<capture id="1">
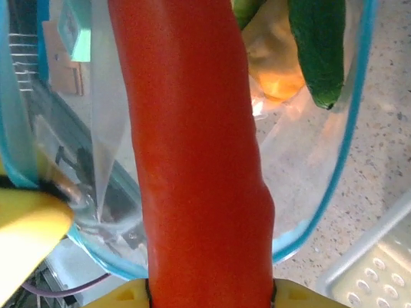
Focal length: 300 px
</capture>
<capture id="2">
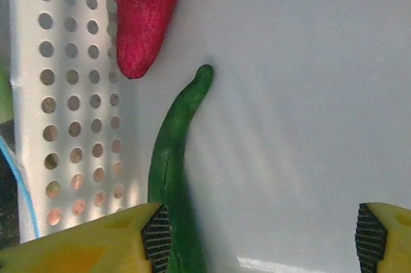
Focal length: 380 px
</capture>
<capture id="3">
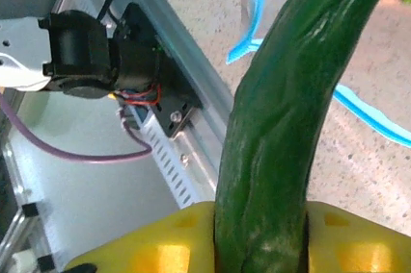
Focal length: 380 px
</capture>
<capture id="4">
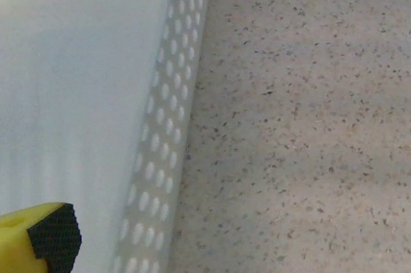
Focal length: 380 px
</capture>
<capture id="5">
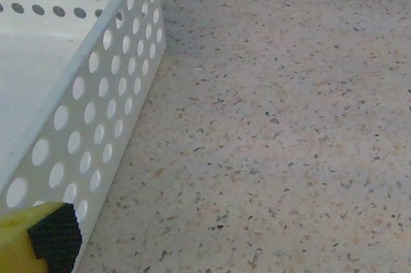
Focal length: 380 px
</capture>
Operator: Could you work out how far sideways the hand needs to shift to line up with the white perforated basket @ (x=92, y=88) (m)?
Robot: left: 0.067
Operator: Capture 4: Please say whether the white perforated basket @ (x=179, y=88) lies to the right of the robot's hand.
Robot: No.
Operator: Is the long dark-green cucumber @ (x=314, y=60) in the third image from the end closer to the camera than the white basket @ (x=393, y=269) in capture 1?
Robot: Yes.
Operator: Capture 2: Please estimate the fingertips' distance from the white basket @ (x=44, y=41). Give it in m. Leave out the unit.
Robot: 0.160
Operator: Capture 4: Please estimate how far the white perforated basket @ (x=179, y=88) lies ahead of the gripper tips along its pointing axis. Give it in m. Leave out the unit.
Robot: 0.131
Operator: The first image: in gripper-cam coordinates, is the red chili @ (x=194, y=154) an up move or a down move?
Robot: up
